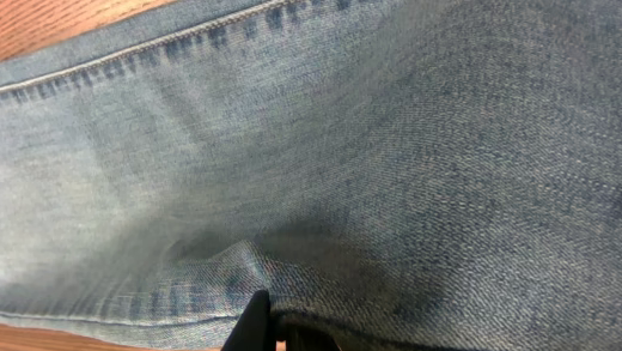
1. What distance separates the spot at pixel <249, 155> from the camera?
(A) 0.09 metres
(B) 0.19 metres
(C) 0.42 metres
(B)
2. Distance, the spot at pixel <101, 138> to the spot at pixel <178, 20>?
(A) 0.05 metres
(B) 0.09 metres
(B)
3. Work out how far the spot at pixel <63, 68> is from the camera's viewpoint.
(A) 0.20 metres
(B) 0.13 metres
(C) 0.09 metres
(A)
